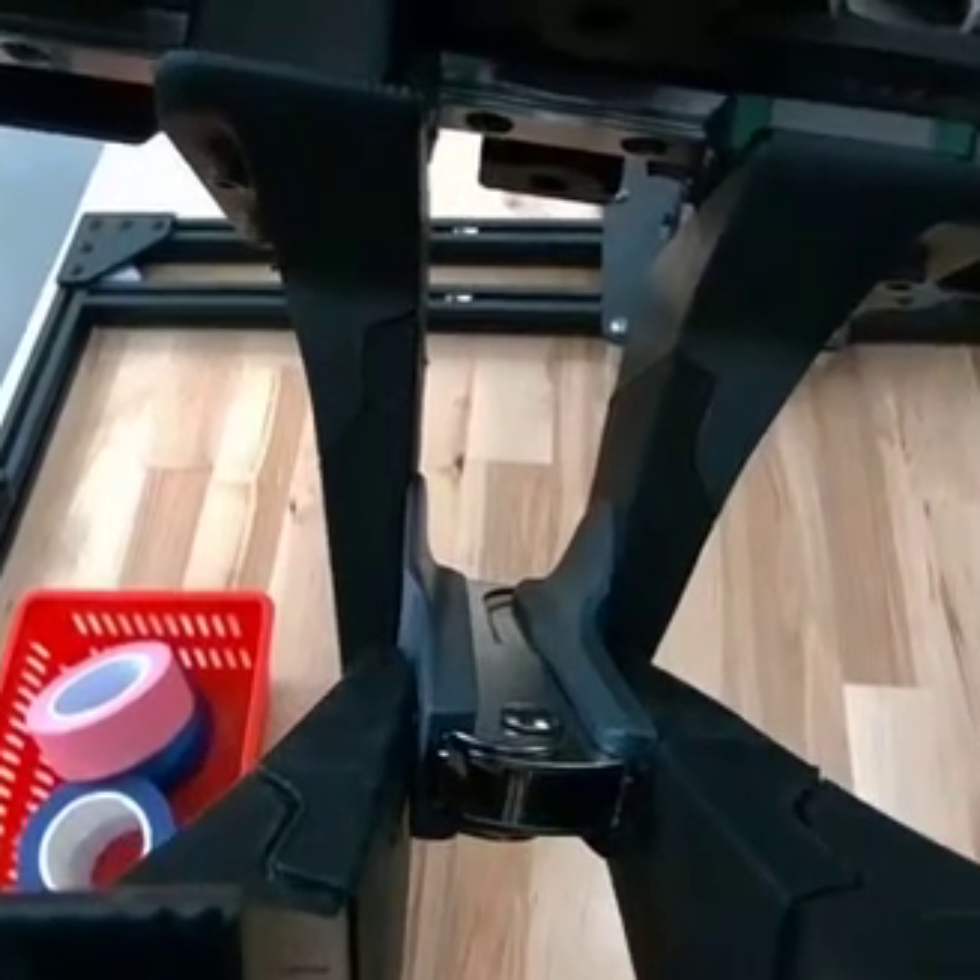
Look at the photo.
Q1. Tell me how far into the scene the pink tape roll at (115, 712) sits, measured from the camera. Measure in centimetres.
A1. 36.7cm.

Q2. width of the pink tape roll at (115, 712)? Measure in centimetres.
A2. 6.1cm.

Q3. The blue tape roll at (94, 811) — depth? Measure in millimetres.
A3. 375mm.

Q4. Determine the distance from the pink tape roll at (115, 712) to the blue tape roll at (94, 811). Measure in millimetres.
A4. 42mm.

